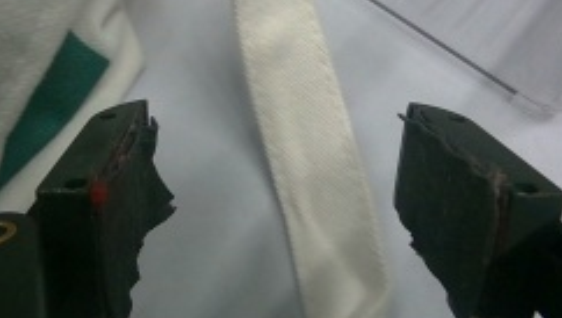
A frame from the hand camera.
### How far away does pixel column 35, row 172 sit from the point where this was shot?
126 mm

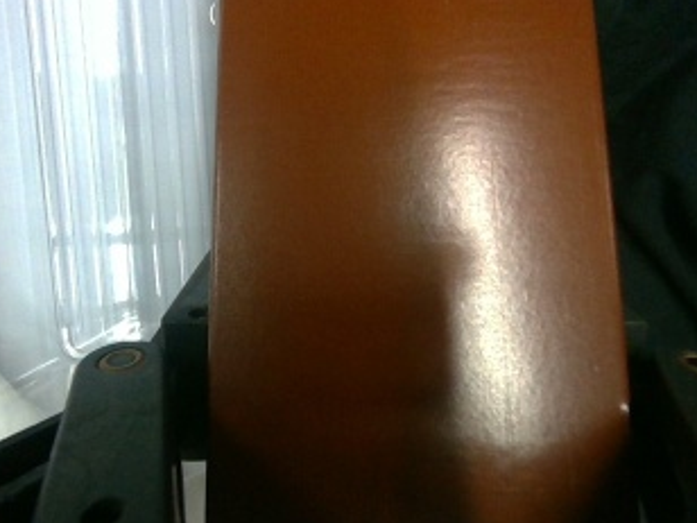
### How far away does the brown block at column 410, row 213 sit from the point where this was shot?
68 mm

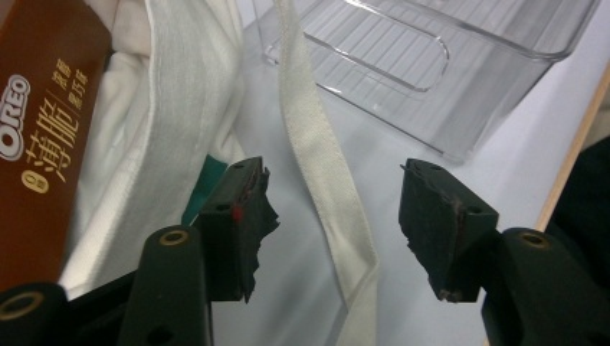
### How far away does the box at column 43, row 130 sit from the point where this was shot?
144 mm

